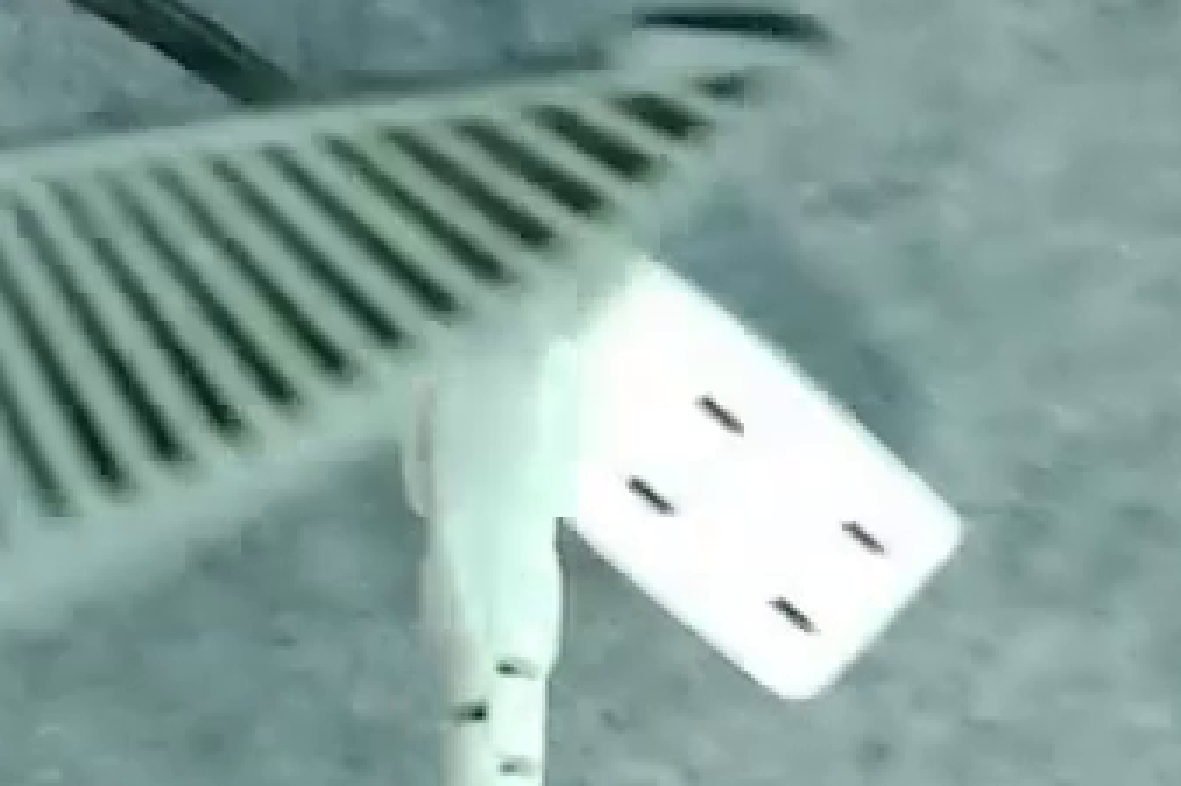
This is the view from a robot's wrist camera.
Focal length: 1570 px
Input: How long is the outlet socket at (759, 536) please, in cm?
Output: Probably 4.5 cm.
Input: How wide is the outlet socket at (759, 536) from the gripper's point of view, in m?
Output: 0.029 m wide.
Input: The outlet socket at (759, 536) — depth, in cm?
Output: 17.2 cm or so.
